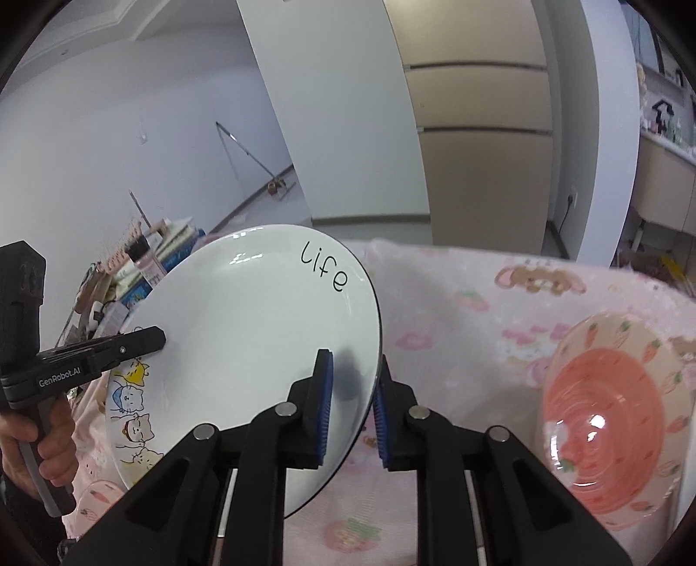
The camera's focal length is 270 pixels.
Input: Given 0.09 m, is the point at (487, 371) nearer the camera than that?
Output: no
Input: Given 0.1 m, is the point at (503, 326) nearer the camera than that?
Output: no
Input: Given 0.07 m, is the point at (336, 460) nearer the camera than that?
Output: no
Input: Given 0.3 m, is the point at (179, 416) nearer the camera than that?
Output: yes
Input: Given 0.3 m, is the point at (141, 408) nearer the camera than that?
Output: yes
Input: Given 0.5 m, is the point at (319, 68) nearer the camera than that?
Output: no
